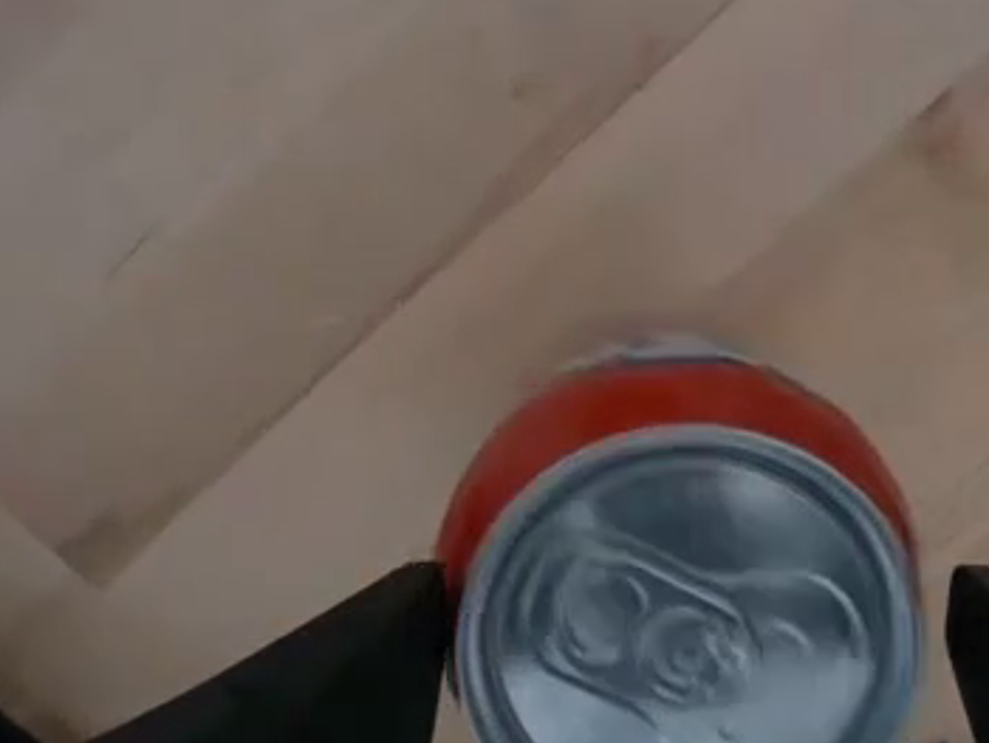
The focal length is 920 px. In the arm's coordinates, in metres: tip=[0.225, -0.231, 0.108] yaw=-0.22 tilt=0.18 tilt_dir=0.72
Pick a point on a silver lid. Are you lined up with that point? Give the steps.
Silver lid: pixel (688, 617)
Spot straight below the gripper: (717, 612)
Gap right in the image: about -0.005 m
Gap up in the image: about 0.004 m
Image right, in the arm's axes = (cos(yaw), sin(yaw)) = (cos(-0.22), sin(-0.22)) = (0.976, -0.218)
Image up, in the arm's axes = (-sin(yaw), cos(yaw)) = (0.218, 0.976)
Move = gap right * image right + gap up * image up = -0.005 * (0.976, -0.218) + 0.004 * (0.218, 0.976) = (-0.004, 0.005) m
Target = tip + move = (0.225, -0.231) + (-0.004, 0.005) = (0.221, -0.226) m
Distance to move = sqrt((-0.004)^2 + 0.005^2) = 0.006 m
Lined up (within 0.02 m)? 0.006 < 0.02, so yes
